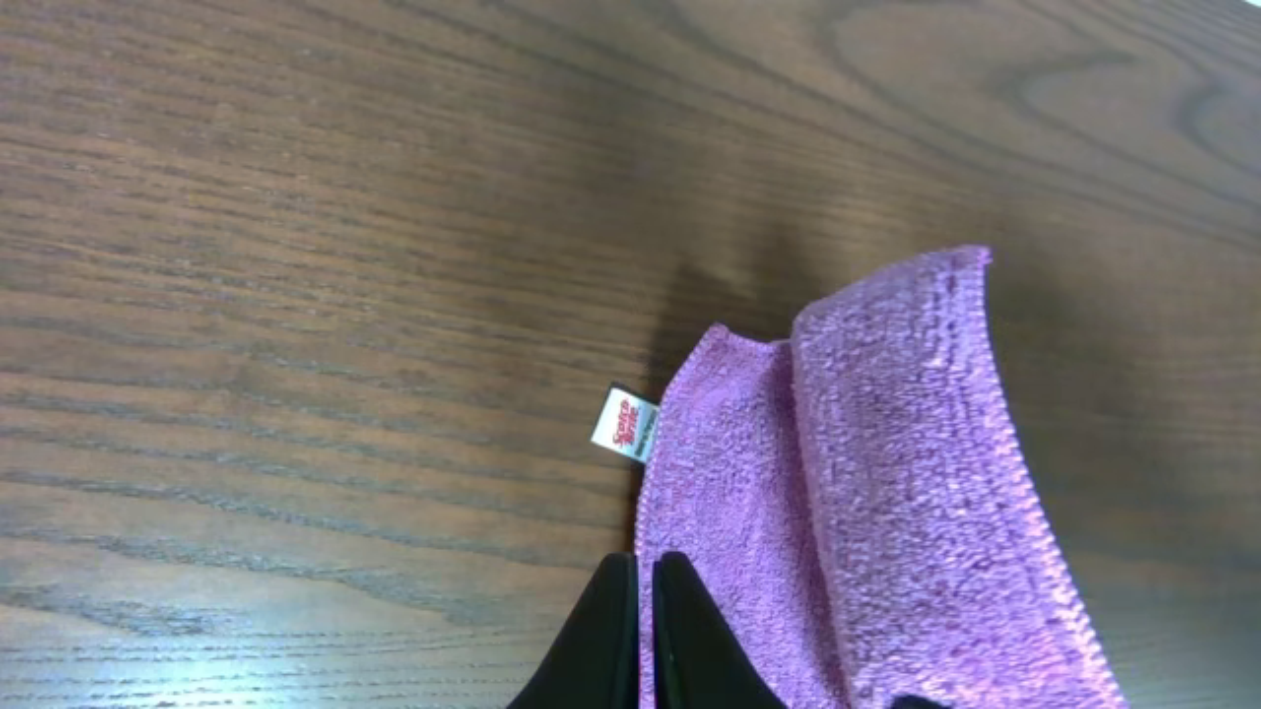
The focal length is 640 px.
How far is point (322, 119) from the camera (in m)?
0.21
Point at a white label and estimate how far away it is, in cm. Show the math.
Location: (623, 432)
Endpoints: (617, 452), (638, 399)
Size in the image = sqrt((638 - 617)^2 + (452 - 399)^2) = 57 px
True size: about 2.0 cm
Depth = focal length * true size / size in the image = 640 * 2.0 / 57 = 22.5 cm
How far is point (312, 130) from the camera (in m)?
0.20
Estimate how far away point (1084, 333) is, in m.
0.30
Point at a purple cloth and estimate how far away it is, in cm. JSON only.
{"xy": [842, 499], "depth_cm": 17.2}
